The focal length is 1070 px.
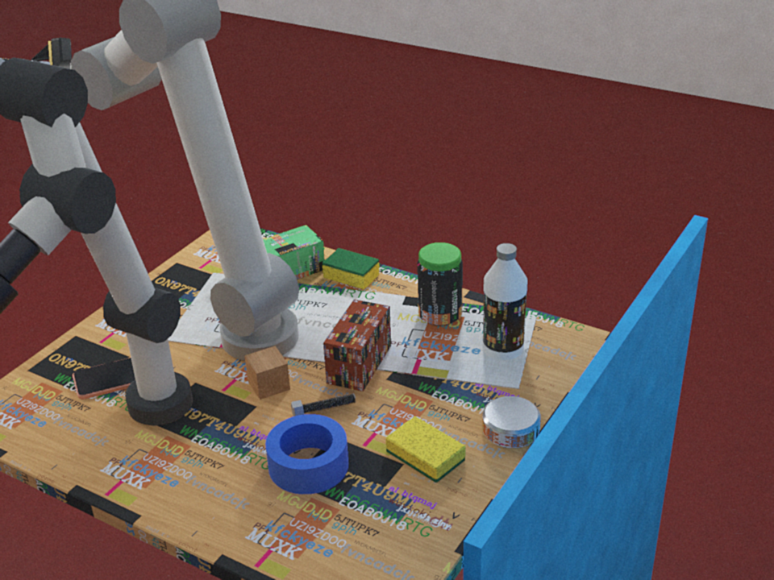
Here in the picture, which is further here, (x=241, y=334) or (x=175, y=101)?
(x=241, y=334)

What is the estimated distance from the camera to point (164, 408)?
1606 millimetres

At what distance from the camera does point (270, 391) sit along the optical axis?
5.473ft

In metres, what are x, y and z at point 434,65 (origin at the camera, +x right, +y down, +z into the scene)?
(0.218, -1.021, 4.848)

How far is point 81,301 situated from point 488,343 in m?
1.975

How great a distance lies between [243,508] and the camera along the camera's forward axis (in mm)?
1472

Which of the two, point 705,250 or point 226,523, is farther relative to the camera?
point 705,250

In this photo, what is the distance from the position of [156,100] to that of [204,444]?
3.299 m

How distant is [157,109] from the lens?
4.540m

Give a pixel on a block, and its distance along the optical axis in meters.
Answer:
[267, 372], 1.646 meters

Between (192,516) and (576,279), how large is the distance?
2.110 metres

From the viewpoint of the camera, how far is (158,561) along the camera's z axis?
2.448 m

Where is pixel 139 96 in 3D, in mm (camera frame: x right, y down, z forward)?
(-1082, -849, 4667)

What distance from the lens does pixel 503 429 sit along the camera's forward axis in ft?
5.048

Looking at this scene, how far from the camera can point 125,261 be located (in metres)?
1.456

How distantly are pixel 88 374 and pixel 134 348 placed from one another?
0.196 m

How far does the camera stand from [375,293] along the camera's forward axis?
1897mm

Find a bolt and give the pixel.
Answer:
(321, 404)

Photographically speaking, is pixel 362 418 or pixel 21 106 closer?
pixel 21 106
